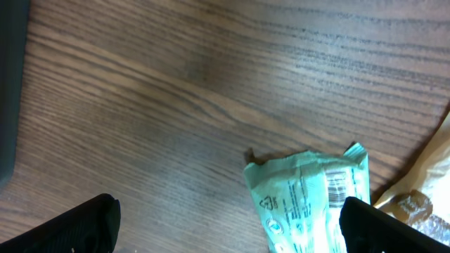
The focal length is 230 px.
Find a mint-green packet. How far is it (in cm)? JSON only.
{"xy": [300, 185], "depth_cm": 14.7}
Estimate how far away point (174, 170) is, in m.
0.18
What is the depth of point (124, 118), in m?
0.17
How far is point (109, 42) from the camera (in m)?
0.16
